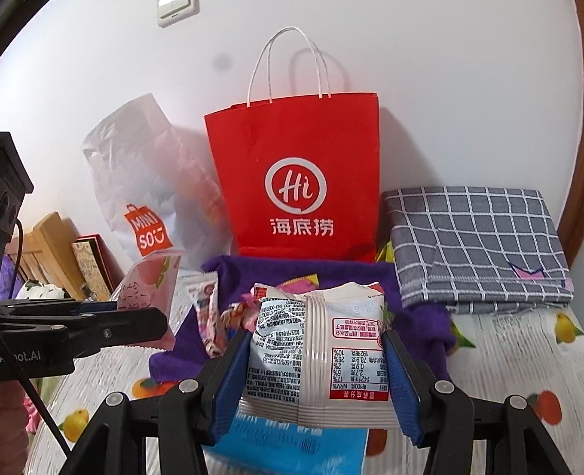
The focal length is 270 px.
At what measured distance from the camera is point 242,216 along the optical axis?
40.1cm

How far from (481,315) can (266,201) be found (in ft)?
1.16

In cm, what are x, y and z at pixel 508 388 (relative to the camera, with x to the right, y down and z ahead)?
(25.7, 17.4, 19.7)

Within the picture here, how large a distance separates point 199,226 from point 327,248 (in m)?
0.21

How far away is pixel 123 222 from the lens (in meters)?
0.42

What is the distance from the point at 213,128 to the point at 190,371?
0.31 metres

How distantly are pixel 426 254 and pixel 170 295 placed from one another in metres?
0.32

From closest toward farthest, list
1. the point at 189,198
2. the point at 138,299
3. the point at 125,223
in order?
the point at 138,299
the point at 189,198
the point at 125,223

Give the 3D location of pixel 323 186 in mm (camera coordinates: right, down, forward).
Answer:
(41, -66, 341)

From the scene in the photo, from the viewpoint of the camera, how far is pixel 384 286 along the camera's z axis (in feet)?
1.19

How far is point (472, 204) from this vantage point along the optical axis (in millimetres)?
385

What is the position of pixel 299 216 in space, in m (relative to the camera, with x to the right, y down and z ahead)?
(0.011, -0.030, 0.377)

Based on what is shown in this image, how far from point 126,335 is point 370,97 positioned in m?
0.32

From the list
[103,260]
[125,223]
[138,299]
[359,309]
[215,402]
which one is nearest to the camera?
[215,402]

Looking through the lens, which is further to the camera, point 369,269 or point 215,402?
point 369,269

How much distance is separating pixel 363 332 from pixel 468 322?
0.29 meters

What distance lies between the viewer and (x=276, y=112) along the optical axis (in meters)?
0.30

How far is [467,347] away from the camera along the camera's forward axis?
26.2 cm

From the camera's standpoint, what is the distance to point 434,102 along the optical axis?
0.35 m

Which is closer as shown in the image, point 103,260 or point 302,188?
point 302,188

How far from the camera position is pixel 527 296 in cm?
25.7

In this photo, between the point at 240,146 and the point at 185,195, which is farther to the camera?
the point at 185,195

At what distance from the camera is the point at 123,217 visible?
0.41 meters
